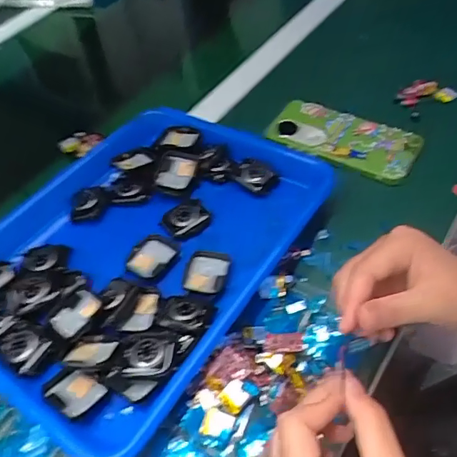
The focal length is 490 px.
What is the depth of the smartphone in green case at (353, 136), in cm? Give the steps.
Edge pixels: (274, 118), (413, 161)
Physical span ≈ 14.7 cm
Span in pixels = √((413 - 274)² + (161 - 118)²) = 145 px
Distance = focal length · physical span / span in pixels = 490 · 14.7 / 145 = 49.7 cm
